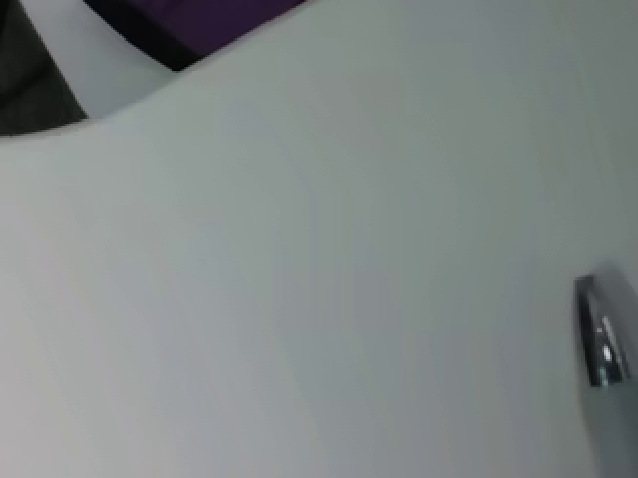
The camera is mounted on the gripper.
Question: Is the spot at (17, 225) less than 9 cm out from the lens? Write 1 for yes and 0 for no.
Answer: 0

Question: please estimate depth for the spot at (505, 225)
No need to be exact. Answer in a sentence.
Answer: The camera is separated from the spot at (505, 225) by 20 cm.

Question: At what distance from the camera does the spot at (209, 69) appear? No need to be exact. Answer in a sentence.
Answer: From where the picture was taken, the spot at (209, 69) is about 20 cm away.

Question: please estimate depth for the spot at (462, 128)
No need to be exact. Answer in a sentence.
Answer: The picture puts the spot at (462, 128) at a depth of 20 cm.

